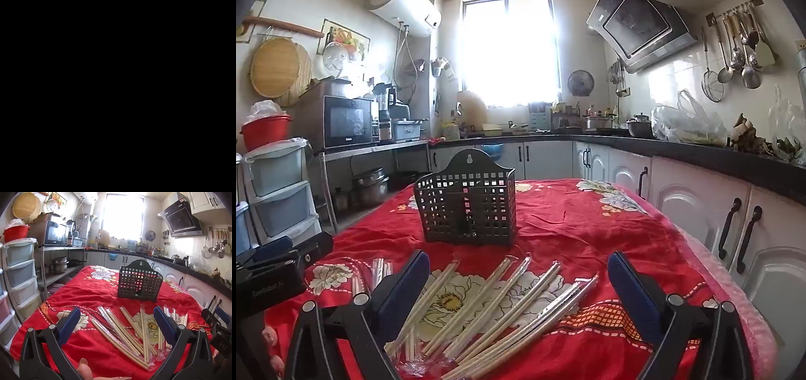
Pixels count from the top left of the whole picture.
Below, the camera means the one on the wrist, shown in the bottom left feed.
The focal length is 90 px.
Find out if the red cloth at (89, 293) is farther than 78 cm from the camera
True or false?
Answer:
False
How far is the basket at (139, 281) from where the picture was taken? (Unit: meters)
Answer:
Approx. 0.338 m
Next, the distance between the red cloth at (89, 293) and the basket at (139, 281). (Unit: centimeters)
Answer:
Approx. 20.4 cm
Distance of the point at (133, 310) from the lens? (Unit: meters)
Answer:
Approx. 0.289 m
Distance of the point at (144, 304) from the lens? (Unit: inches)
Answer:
Approx. 12.9 in
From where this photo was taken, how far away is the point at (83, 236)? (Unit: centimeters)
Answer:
Approx. 175.9 cm
